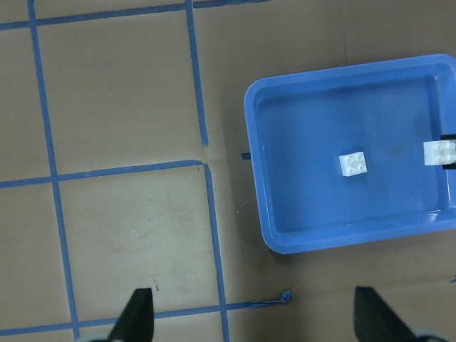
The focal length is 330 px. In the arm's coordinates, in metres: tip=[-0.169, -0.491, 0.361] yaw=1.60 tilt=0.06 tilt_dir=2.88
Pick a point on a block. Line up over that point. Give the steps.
Block: pixel (353, 162)
Spot straight below the gripper: (234, 196)
Gap right in the image ≈ 0.182 m
Gap up in the image ≈ 0.053 m
Image right, in the arm's axes = (cos(yaw), sin(yaw)) = (cos(1.60), sin(1.60)) = (-0.029, 1.000)
Image up, in the arm's axes = (-sin(yaw), cos(yaw)) = (-1.000, -0.029)
Move = gap right * image right + gap up * image up = 0.182 * (-0.029, 1.000) + 0.053 * (-1.000, -0.029) = (-0.058, 0.180) m
Target = tip + move = (-0.169, -0.491) + (-0.058, 0.180) = (-0.227, -0.311) m
Distance to move = sqrt((-0.058)^2 + 0.180^2) = 0.189 m
Lined up before moving (within 0.02 m)? 0.189 >= 0.02, so no
